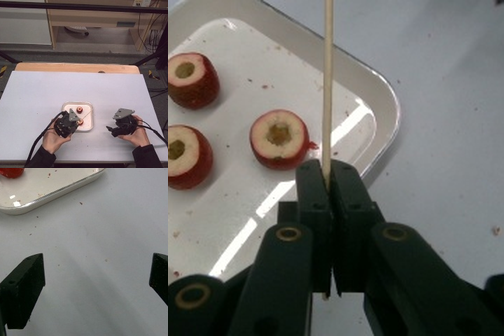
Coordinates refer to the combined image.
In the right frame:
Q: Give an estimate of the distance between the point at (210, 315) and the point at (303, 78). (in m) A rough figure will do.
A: about 0.15 m
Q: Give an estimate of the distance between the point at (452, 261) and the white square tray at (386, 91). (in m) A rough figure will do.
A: about 0.09 m
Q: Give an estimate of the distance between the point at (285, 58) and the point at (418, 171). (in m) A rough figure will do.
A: about 0.10 m
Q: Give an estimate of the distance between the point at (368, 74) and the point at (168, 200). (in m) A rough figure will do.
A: about 0.12 m
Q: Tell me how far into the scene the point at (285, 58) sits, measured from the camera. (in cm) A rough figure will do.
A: about 18 cm
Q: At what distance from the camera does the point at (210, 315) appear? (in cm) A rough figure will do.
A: about 5 cm
